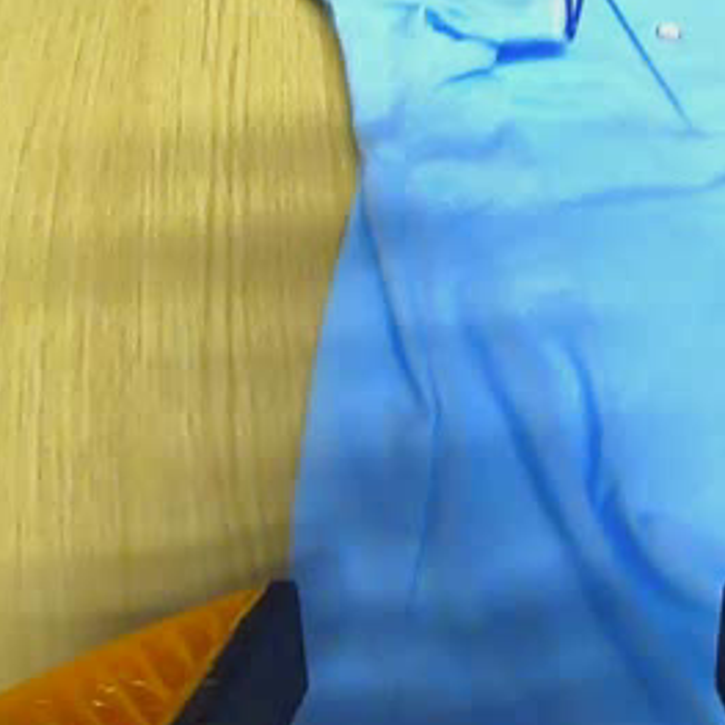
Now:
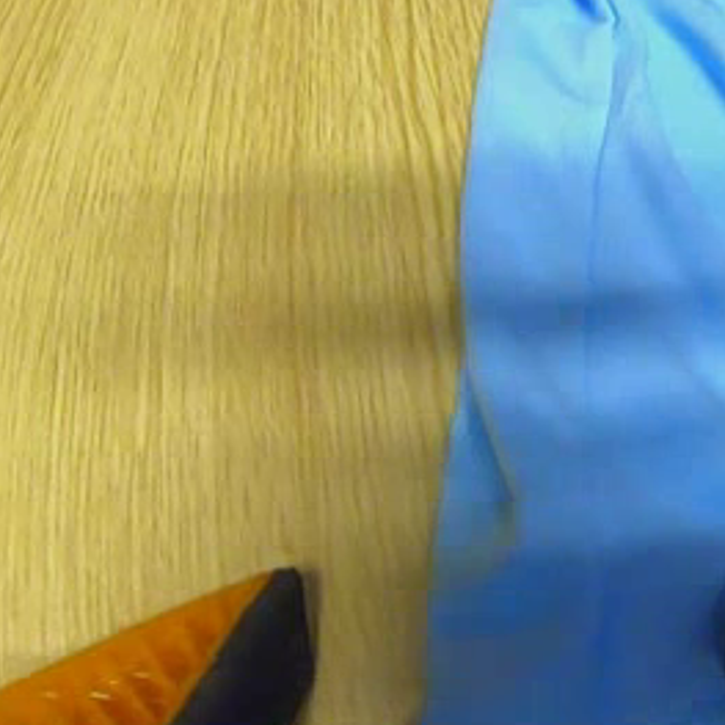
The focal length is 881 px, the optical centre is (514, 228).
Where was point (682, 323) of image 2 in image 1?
out of view
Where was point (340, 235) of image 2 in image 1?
hidden
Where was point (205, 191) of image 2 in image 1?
[54, 579]
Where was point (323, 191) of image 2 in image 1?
[159, 591]
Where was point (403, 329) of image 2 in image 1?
out of view
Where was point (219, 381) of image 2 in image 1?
out of view
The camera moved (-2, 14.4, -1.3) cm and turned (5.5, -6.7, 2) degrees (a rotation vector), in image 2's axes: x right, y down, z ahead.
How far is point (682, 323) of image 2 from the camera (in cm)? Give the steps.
Match in image 1: out of view, so can't triangulate
Estimated depth ≈ 18.5 cm
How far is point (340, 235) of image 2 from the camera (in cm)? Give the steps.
Match in image 1: hidden, so can't triangulate
Estimated depth ≈ 20.7 cm
